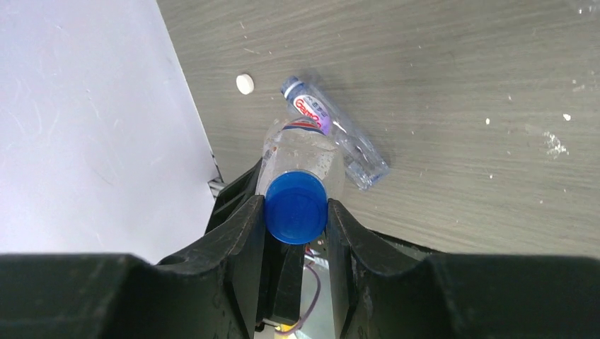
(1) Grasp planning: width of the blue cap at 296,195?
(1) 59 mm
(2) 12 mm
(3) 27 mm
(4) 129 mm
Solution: (3) 27 mm
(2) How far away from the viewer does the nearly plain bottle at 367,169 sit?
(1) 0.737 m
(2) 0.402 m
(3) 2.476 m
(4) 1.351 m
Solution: (2) 0.402 m
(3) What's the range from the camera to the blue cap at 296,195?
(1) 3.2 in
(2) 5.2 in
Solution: (2) 5.2 in
